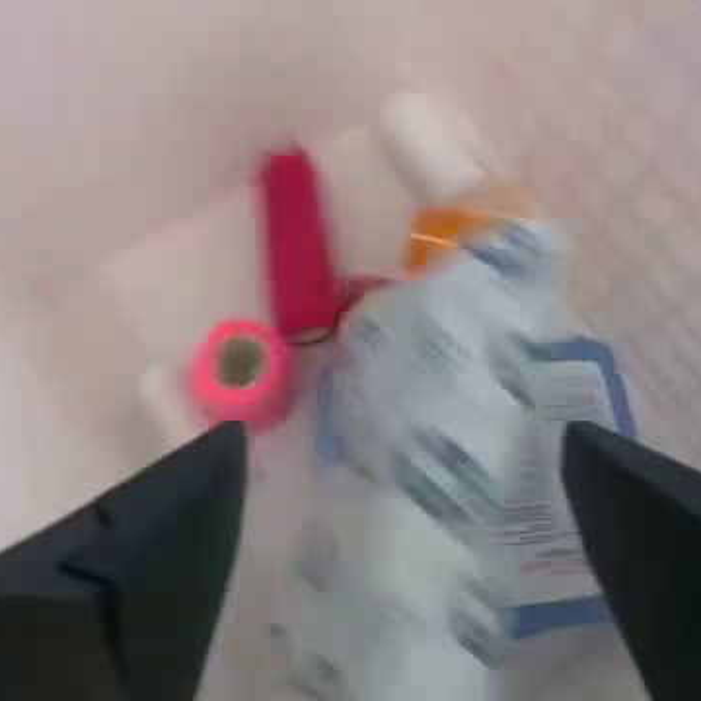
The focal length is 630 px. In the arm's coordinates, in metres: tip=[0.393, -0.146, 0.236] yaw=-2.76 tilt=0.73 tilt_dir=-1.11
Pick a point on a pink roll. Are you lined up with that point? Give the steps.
Pink roll: pixel (236, 370)
Spot straight below the gripper: (414, 550)
Offset right in the picture ≈ -0.087 m
Offset up in the picture ≈ 0.084 m
Picture right, in the arm's axes = (cos(yaw), sin(yaw)) = (cos(-2.76), sin(-2.76)) = (-0.928, -0.372)
Picture up, in the arm's axes = (-sin(yaw), cos(yaw)) = (0.372, -0.928)
Move = offset right × picture right + offset up × picture up = -0.087 × (-0.928, -0.372) + 0.084 × (0.372, -0.928) = (0.112, -0.046) m
Target = tip + move = (0.393, -0.146) + (0.112, -0.046) = (0.505, -0.192) m
Distance to move = √(0.112² + (-0.046)²) = 0.121 m
Lined up (within 0.02 m)? 0.121 ≥ 0.02, so no
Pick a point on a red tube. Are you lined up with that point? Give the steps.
Red tube: pixel (293, 246)
Spot straight below the gripper: (414, 550)
Offset right in the picture ≈ -0.064 m
Offset up in the picture ≈ 0.162 m
Picture right, in the arm's axes = (cos(yaw), sin(yaw)) = (cos(-2.76), sin(-2.76)) = (-0.928, -0.372)
Picture up, in the arm's axes = (-sin(yaw), cos(yaw)) = (0.372, -0.928)
Move = offset right × picture right + offset up × picture up = -0.064 × (-0.928, -0.372) + 0.162 × (0.372, -0.928) = (0.120, -0.127) m
Target = tip + move = (0.393, -0.146) + (0.120, -0.127) = (0.513, -0.273) m
Distance to move = √(0.120² + (-0.127)²) = 0.175 m
Lined up (within 0.02 m)? 0.175 ≥ 0.02, so no
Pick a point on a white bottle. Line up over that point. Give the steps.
White bottle: pixel (421, 135)
Spot straight below the gripper: (414, 550)
Offset right in the picture ≈ 0.011 m
Offset up in the picture ≈ 0.248 m
Picture right, in the arm's axes = (cos(yaw), sin(yaw)) = (cos(-2.76), sin(-2.76)) = (-0.928, -0.372)
Picture up, in the arm's axes = (-sin(yaw), cos(yaw)) = (0.372, -0.928)
Move = offset right × picture right + offset up × picture up = 0.011 × (-0.928, -0.372) + 0.248 × (0.372, -0.928) = (0.082, -0.234) m
Target = tip + move = (0.393, -0.146) + (0.082, -0.234) = (0.475, -0.380) m
Distance to move = √(0.082² + (-0.234)²) = 0.248 m
Lined up already (within 0.02 m)? 0.248 ≥ 0.02, so no
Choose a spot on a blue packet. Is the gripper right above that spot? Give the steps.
Blue packet: pixel (534, 511)
Spot straight below the gripper: (414, 550)
Offset right in the picture ≈ 0.056 m
Offset up in the picture ≈ 0.015 m
Picture right, in the arm's axes = (cos(yaw), sin(yaw)) = (cos(-2.76), sin(-2.76)) = (-0.928, -0.372)
Picture up, in the arm's axes = (-sin(yaw), cos(yaw)) = (0.372, -0.928)
Move = offset right × picture right + offset up × picture up = 0.056 × (-0.928, -0.372) + 0.015 × (0.372, -0.928) = (-0.046, -0.035) m
Target = tip + move = (0.393, -0.146) + (-0.046, -0.035) = (0.347, -0.181) m
Distance to move = √((-0.046)² + (-0.035)²) = 0.058 m
Lined up (within 0.02 m)? 0.058 ≥ 0.02, so no
